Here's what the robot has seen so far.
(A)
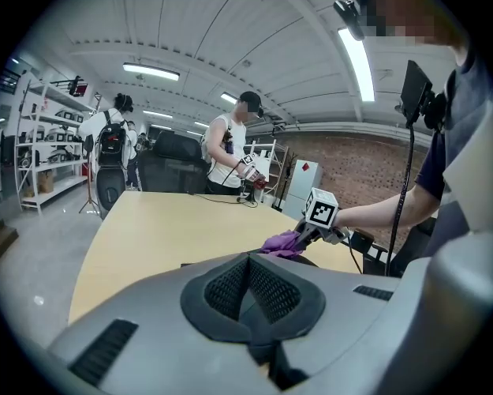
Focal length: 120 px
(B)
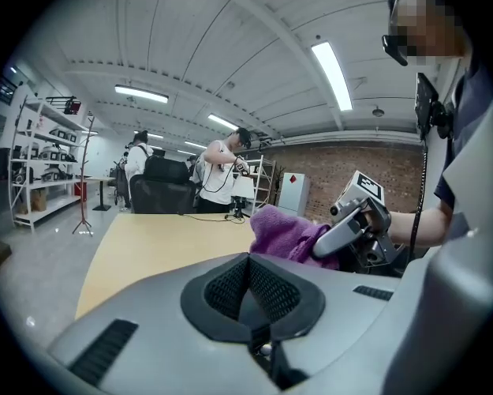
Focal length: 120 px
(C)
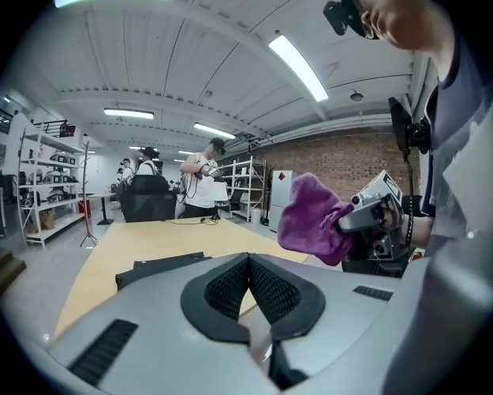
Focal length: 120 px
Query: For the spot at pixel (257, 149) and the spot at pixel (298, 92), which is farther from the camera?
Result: The spot at pixel (257, 149)
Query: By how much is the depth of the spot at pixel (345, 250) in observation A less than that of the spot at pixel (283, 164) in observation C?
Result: 2.93 m
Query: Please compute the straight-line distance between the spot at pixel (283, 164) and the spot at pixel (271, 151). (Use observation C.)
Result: 0.69 m
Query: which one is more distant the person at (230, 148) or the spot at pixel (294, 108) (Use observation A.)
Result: The spot at pixel (294, 108)
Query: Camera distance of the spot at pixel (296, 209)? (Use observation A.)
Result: 2.65 m
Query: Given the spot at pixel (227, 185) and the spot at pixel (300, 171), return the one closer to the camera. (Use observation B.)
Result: The spot at pixel (227, 185)
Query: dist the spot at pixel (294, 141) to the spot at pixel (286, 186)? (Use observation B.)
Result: 1.42 m
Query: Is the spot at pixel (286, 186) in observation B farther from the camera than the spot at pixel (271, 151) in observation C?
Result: No
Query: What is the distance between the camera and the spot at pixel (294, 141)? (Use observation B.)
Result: 3.12 m
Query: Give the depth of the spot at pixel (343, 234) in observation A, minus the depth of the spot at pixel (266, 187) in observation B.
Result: -3.70 m
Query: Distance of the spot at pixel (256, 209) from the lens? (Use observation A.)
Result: 0.84 m
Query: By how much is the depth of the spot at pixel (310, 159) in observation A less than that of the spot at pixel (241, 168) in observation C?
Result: 1.39 m
